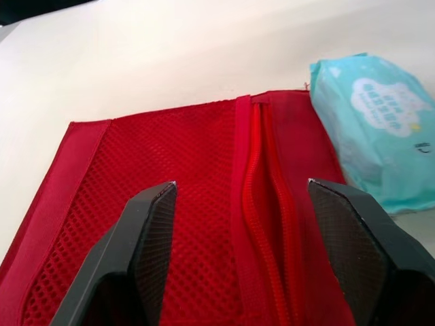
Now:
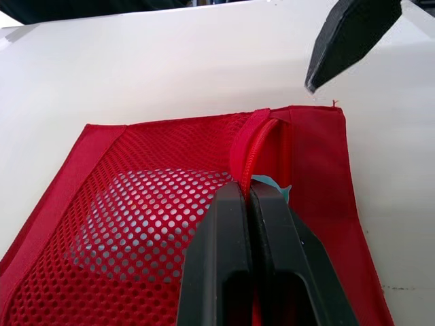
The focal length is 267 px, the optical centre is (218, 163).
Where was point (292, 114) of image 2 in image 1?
moved
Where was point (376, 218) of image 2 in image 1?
hidden
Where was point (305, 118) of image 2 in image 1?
moved
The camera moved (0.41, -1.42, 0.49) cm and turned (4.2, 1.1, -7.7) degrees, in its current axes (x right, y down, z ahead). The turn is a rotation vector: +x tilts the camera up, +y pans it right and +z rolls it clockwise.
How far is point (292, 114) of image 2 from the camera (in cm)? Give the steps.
In image 1: it moved, so can't triangulate
Depth by eye ≈ 16.5 cm
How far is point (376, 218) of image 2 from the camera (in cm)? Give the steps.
In image 1: hidden, so can't triangulate
Depth by eye ≈ 13.2 cm
